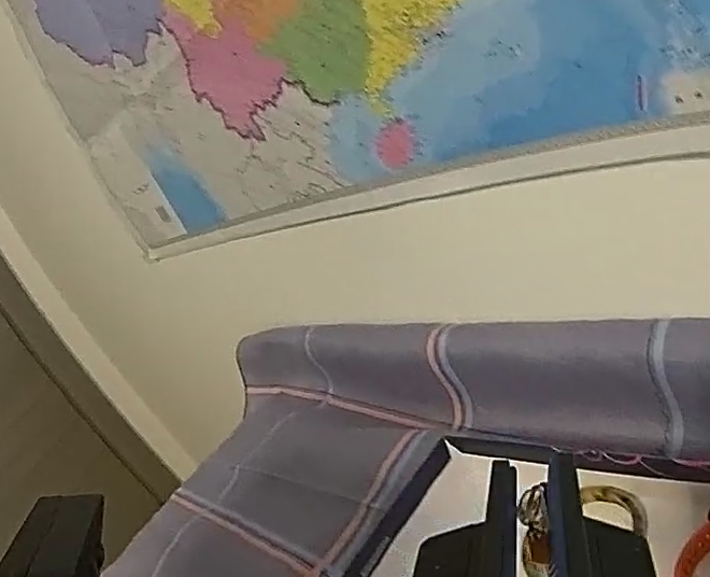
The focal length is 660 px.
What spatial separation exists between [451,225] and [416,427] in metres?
0.146

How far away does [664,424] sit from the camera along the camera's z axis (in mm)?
332

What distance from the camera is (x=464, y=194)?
0.374 m

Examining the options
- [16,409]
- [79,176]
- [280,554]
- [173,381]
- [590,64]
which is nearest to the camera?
[590,64]

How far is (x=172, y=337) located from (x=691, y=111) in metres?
0.857

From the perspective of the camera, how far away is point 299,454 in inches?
19.90

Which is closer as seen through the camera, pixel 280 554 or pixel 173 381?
pixel 280 554

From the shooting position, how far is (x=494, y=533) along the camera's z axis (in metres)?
0.093

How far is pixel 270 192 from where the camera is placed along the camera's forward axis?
1.697 feet

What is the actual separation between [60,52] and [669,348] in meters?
0.662

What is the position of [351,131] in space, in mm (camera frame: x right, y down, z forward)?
(-5, -97, 405)

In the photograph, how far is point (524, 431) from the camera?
0.404 metres

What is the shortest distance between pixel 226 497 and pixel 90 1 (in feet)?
1.465

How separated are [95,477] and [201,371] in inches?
27.43

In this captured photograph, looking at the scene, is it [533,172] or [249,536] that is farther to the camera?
[249,536]

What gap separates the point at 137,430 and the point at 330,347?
112.3 cm

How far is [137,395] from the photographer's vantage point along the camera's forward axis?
1.518 metres

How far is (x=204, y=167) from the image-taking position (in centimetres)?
56.6

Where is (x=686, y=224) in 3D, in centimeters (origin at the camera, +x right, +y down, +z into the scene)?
(15.6, -3.2, 28.4)

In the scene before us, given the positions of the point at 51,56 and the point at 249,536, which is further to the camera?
the point at 51,56

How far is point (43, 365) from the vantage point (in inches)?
55.15

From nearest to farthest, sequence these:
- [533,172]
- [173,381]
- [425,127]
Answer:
[533,172] → [425,127] → [173,381]

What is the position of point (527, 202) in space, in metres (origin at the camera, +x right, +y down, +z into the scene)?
(0.093, -0.047, 0.347)
